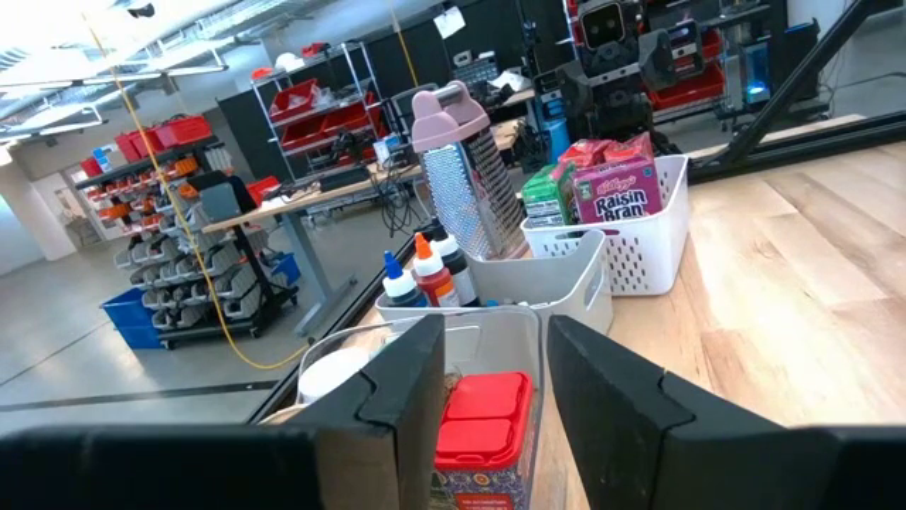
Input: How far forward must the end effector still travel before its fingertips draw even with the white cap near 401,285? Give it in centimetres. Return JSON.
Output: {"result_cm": 29.2}
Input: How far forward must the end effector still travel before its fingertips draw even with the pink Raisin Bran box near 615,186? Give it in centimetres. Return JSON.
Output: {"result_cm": 33.5}
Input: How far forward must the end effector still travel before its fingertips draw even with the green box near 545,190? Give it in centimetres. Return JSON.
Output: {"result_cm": 35.3}
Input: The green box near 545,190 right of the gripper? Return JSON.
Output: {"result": true}
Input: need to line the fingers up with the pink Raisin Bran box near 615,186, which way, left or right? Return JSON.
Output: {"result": "right"}
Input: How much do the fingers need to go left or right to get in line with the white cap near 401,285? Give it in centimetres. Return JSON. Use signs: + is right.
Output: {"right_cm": -6.2}
